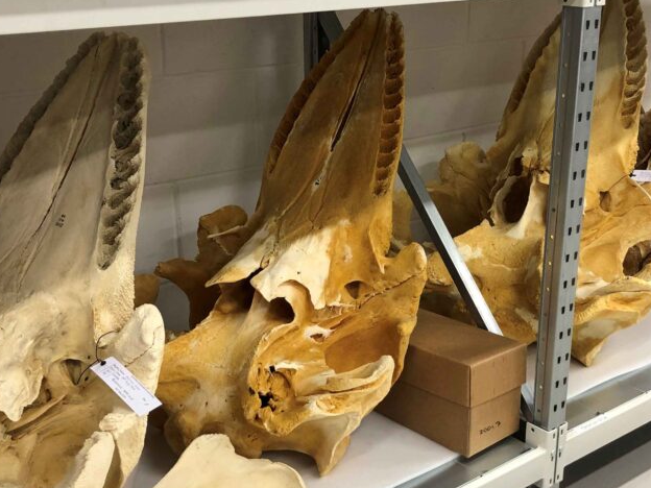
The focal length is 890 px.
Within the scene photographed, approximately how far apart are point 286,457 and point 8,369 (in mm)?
451

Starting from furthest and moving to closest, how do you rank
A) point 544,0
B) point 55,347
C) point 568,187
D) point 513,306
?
point 544,0
point 513,306
point 568,187
point 55,347

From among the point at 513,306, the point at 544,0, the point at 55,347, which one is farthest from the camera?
the point at 544,0

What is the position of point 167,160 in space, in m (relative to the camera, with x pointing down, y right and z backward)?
(-0.14, -0.27, -1.54)

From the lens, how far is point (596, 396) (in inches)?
58.0

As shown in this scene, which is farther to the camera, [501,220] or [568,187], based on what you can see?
[501,220]

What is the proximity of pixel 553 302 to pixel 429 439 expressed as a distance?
0.92 feet

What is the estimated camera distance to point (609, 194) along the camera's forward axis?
155 cm

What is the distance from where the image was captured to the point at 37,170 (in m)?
1.13

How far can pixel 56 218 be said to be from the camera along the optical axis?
3.66 feet

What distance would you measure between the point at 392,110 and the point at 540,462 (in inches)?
22.8

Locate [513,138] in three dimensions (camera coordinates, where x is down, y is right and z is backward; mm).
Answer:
(-192, 342, -1611)

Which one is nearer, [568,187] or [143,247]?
[568,187]

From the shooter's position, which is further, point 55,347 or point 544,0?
point 544,0

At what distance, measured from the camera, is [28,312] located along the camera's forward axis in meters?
1.05

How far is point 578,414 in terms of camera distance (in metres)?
1.42

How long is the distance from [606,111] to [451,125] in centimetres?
43

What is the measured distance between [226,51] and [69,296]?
633 mm

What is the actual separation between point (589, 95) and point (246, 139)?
658mm

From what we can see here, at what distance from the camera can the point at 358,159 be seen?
4.24ft

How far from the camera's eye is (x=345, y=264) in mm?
1281

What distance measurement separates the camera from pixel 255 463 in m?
1.14

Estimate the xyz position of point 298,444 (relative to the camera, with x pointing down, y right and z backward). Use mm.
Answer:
(279, -37, -1222)
